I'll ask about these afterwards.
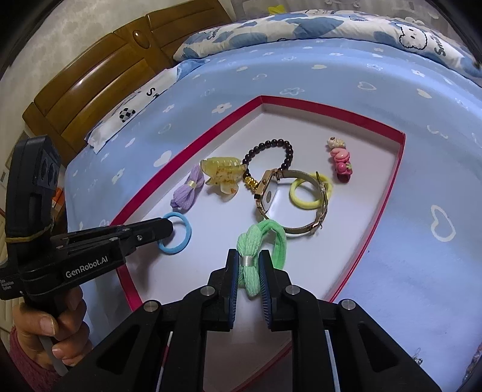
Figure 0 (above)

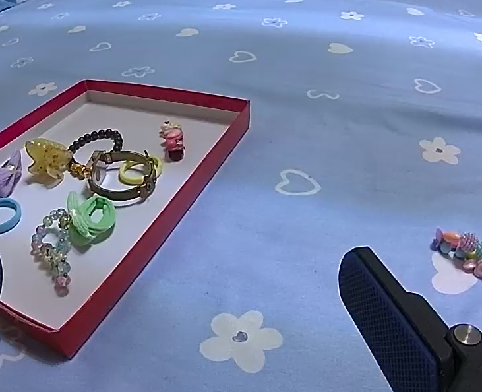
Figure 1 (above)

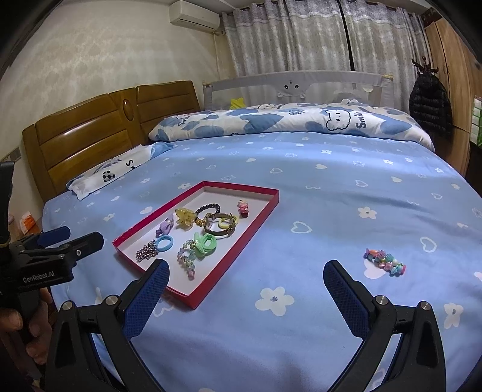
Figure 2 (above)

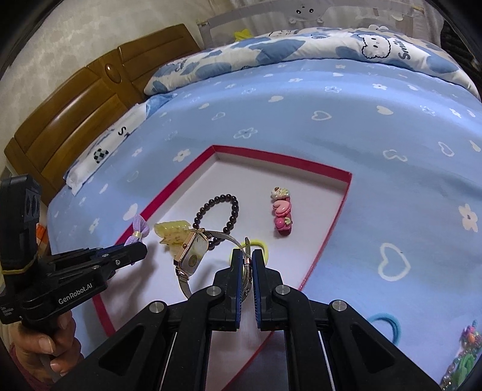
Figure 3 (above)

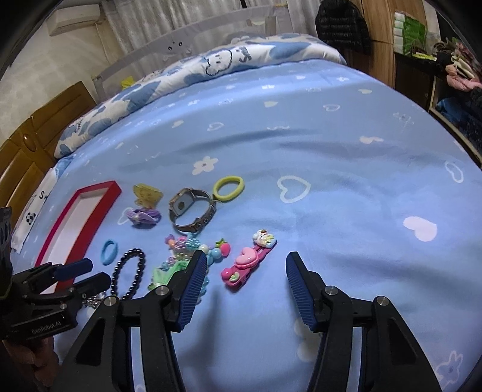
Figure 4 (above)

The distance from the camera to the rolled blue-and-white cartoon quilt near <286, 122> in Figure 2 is 983 millimetres.
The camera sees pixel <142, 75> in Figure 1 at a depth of 499 millimetres.
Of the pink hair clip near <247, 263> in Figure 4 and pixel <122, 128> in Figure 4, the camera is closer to the pink hair clip near <247, 263> in Figure 4.
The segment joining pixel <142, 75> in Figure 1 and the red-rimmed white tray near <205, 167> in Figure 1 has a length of 240 millimetres.
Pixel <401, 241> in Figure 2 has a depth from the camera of 223 millimetres.
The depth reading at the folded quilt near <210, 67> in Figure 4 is 737 millimetres.
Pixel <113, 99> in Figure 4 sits 875 millimetres from the camera.
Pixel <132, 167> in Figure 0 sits 313 millimetres from the camera.
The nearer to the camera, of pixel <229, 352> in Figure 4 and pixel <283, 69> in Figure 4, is pixel <229, 352> in Figure 4.
